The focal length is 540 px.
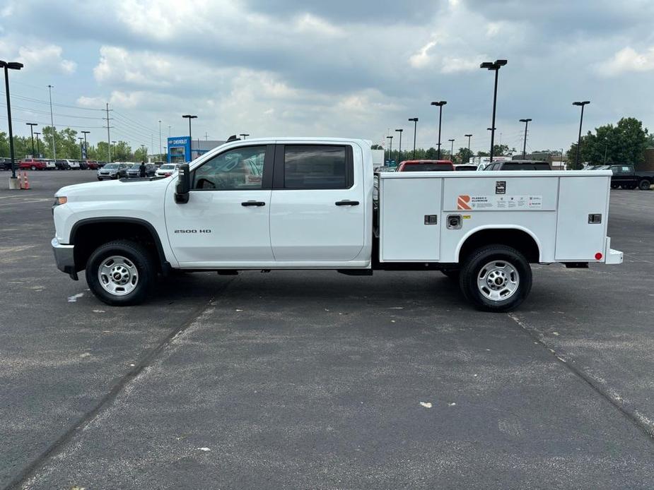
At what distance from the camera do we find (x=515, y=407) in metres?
4.04

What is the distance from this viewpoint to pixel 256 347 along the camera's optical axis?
17.5ft

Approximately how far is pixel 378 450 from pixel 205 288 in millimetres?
5022

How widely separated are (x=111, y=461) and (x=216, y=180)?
389 cm

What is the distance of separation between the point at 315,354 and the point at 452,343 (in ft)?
4.71

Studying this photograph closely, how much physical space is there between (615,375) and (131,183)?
5653 mm

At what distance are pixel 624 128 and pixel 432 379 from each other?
6700 centimetres

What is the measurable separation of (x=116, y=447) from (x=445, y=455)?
2094 millimetres

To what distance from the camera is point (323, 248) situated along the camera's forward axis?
6.51 meters

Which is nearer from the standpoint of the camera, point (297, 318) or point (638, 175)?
point (297, 318)

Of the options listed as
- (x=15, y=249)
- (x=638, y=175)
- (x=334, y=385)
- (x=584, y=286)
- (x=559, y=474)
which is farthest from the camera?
(x=638, y=175)

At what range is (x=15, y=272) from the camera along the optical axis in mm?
8875

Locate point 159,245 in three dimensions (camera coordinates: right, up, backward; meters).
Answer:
(-2.06, 0.00, -6.58)

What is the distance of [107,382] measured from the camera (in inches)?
176

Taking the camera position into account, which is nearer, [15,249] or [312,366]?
[312,366]

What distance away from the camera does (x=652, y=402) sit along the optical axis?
13.5ft

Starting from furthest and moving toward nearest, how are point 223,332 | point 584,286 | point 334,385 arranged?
point 584,286 → point 223,332 → point 334,385

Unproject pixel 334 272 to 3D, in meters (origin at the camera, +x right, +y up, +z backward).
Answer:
(0.13, -0.47, -9.07)

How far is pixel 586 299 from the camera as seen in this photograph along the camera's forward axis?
7.41 m

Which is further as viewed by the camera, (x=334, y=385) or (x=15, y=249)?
(x=15, y=249)

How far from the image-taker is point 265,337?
222 inches

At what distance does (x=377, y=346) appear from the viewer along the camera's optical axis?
538 cm

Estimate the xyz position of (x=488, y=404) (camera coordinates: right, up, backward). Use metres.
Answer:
(1.23, -1.22, -4.09)
